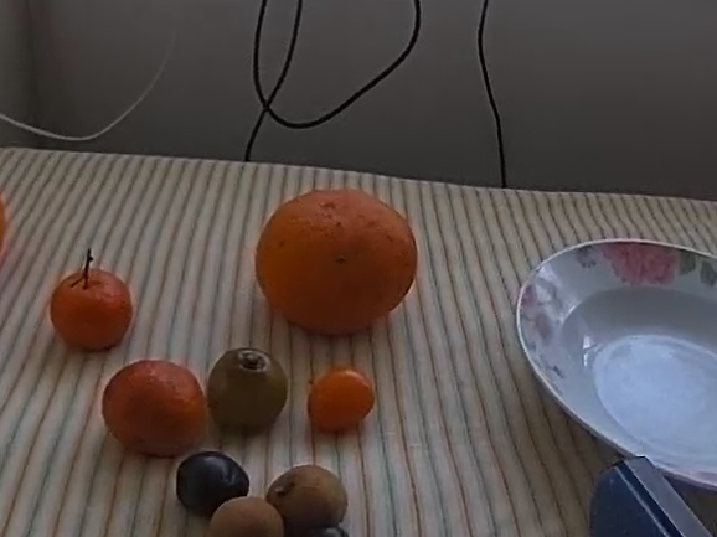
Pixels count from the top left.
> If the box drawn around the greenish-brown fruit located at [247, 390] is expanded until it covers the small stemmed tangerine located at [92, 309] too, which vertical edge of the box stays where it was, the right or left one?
right
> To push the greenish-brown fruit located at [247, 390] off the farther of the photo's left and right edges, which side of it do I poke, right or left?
left
